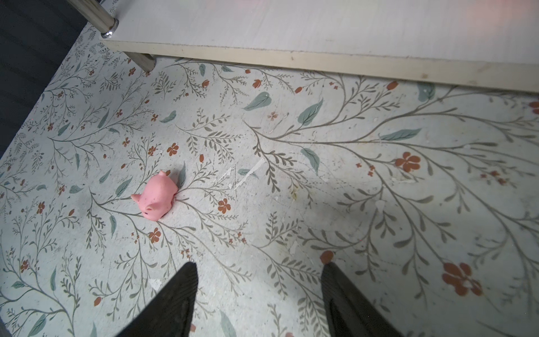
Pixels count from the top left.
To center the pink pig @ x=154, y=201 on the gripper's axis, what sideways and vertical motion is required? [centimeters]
left by 10.5 cm; down by 3.1 cm
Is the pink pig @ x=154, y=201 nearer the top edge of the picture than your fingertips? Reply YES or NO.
YES
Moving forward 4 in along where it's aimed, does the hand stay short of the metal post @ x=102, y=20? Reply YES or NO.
YES
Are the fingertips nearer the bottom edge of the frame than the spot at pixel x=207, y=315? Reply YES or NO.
NO
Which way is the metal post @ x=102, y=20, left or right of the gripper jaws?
left
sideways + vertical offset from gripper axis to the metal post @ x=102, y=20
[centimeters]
left by 19.8 cm; up by 13.3 cm
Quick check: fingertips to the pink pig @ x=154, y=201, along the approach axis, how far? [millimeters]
96 mm
